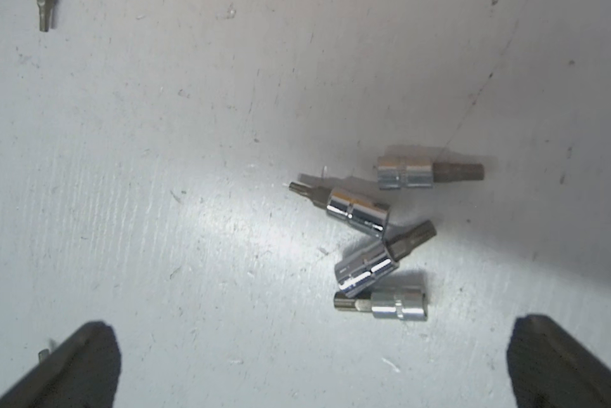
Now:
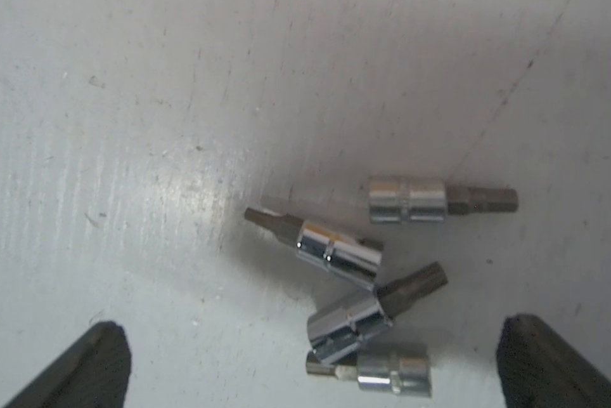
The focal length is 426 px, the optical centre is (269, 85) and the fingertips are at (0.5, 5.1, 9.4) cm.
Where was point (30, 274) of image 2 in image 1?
[126, 239]
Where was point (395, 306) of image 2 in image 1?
[398, 252]
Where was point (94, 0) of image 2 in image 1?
[184, 36]
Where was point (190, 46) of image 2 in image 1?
[251, 67]
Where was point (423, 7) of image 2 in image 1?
[415, 37]
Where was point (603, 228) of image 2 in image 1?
[548, 191]
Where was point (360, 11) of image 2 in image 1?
[371, 41]
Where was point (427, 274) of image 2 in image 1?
[422, 230]
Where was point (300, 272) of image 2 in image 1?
[329, 229]
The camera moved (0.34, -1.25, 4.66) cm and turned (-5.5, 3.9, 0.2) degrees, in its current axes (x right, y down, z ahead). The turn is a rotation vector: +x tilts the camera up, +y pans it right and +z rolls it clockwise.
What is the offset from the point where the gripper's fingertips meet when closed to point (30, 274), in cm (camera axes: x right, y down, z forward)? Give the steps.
In image 1: (126, 239)
Lens distortion: small
Corrected for the turn = (126, 239) rotated by (5.5, -3.9, -0.2) degrees = (98, 198)
Disparity in y = 198 - 274 = -76 px
Pixels from centre = 198 - 85 = 113 px
Depth = (focal length × move down - pixels from centre × move ahead) / disparity = (426 × (-1.25) - 113 × 4.66) / (-76) = (-532.5 - 526.58) / (-76) = -1059.08 / (-76) = 13.9 cm
Right of the camera ≈ -7.9 cm
Down from the camera ≈ 5.8 cm
Offset = (right, down, depth) - fingertips = (-7.9, 5.8, 13.9) - (0.5, 5.1, 9.4) = (-8.4, 0.7, 4.5) cm
If I closed now, would that point be between the fingertips? no
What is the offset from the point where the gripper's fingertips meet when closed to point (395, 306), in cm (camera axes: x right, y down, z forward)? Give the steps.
In image 1: (398, 252)
Lens distortion: small
Corrected for the turn = (398, 252) rotated by (5.5, -3.9, -0.2) degrees = (364, 204)
Disparity in y = 204 - 306 = -102 px
Pixels from centre = 204 - 85 = 119 px
Depth = (focal length × move down - pixels from centre × move ahead) / disparity = (426 × (-1.25) - 119 × 4.66) / (-102) = (-532.5 - 554.54) / (-102) = -1087.04 / (-102) = 10.7 cm
Right of the camera ≈ 3.1 cm
Down from the camera ≈ 5.2 cm
Offset = (right, down, depth) - fingertips = (3.1, 5.2, 10.7) - (0.5, 5.1, 9.4) = (2.6, 0.1, 1.3) cm
If I closed now, would that point be between the fingertips? maybe
